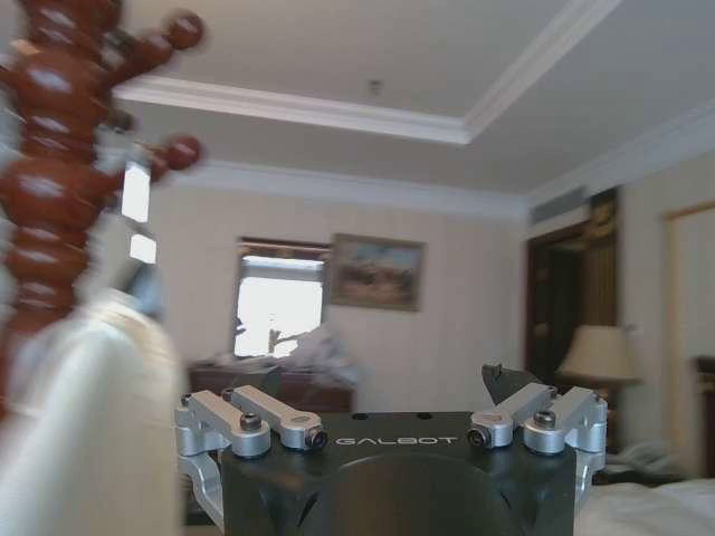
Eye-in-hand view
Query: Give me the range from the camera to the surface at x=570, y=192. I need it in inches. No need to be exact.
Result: Approx. 134 in.
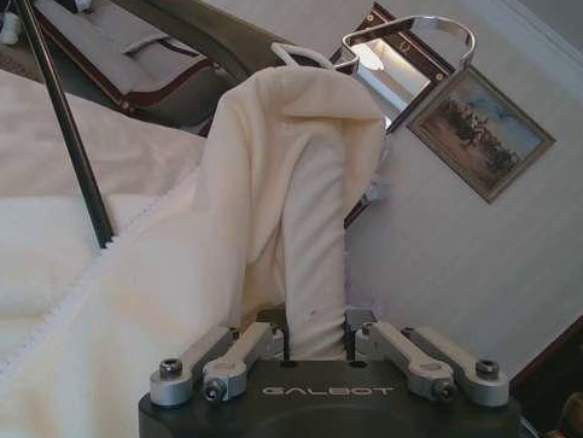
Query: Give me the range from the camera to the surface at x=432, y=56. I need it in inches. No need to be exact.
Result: Approx. 129 in.
